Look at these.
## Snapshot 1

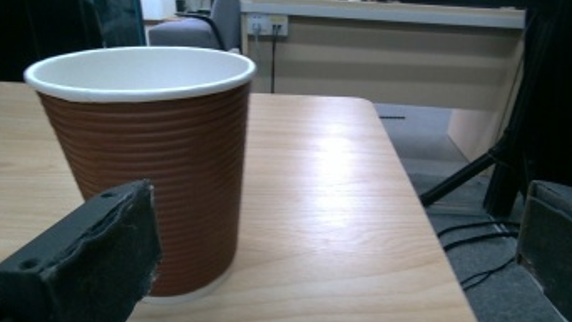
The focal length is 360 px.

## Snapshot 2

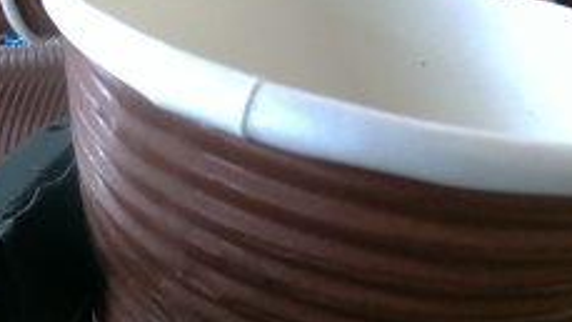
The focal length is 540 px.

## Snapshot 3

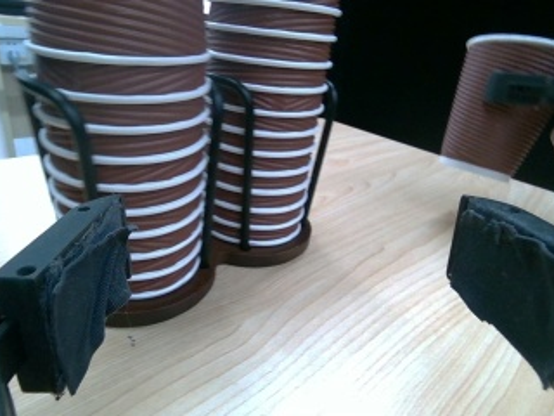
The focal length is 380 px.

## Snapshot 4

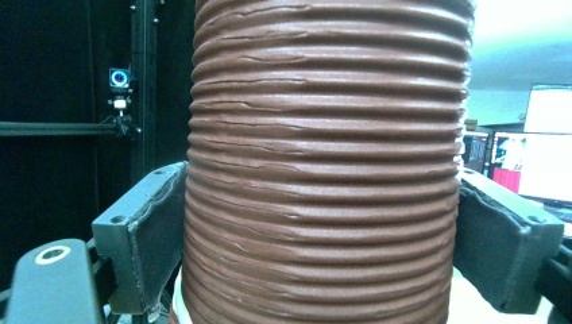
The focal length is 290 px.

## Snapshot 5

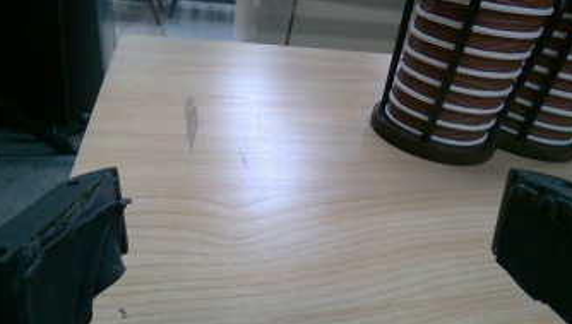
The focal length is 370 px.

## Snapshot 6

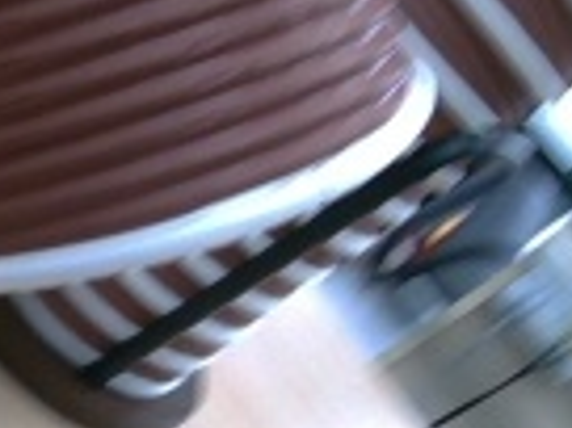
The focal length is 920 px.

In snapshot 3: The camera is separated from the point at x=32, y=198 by 32.7cm.
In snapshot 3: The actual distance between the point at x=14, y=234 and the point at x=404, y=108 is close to 128.0cm.
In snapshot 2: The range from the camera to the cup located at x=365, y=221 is 4.5cm.
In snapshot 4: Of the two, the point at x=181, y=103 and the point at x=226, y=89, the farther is the point at x=181, y=103.
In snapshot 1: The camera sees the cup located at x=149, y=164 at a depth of 13.9cm.
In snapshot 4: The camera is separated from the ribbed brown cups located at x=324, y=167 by 5.7cm.
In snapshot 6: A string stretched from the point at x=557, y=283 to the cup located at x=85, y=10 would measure 154.0cm.
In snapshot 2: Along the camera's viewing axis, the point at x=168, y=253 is 5.5cm out.
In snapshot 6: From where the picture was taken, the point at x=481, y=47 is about 20.9cm away.
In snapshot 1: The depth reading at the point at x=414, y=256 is 21.4cm.
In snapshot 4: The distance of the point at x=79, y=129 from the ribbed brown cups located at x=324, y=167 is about 126.7cm.
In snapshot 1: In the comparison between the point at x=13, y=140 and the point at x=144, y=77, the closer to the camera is the point at x=144, y=77.
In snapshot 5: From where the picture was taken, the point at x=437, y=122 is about 29.4cm away.
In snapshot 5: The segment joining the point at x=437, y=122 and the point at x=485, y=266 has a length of 12.5cm.
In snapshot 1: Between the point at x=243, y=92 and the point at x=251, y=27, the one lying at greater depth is the point at x=251, y=27.
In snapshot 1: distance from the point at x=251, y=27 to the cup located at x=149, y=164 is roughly 152.7cm
